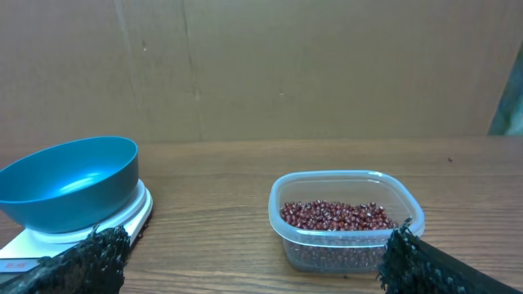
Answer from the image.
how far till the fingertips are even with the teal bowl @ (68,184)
~10.4 inches
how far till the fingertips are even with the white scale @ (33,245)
~6.7 inches
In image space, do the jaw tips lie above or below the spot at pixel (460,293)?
above
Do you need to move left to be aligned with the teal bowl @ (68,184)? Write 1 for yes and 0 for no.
1
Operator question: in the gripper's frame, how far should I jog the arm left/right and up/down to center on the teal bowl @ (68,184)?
11.5 inches to the left, 5.9 inches down
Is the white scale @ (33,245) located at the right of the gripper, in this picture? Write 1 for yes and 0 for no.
0
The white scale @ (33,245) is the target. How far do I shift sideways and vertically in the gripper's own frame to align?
11.0 inches to the left, 6.9 inches down
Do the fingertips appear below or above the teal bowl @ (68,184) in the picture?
below
